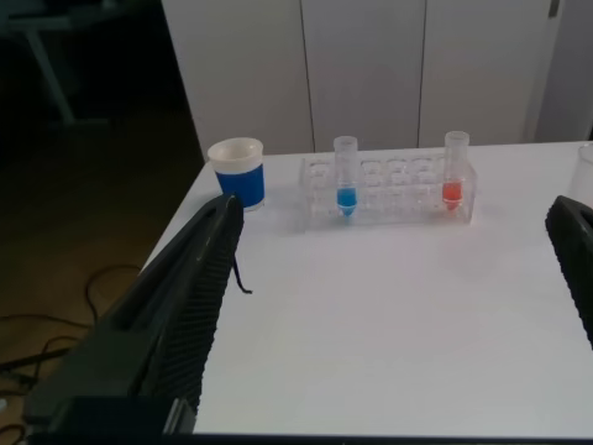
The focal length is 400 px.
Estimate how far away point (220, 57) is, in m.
1.25
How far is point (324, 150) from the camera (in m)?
1.55
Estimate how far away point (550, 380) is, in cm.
36.2
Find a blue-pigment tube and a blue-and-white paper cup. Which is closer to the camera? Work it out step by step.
Blue-pigment tube: at (346, 146), depth ≈ 52.7 cm
Blue-and-white paper cup: at (234, 153), depth ≈ 58.5 cm
Compare the depths: 52.7 < 58.5
Answer: blue-pigment tube
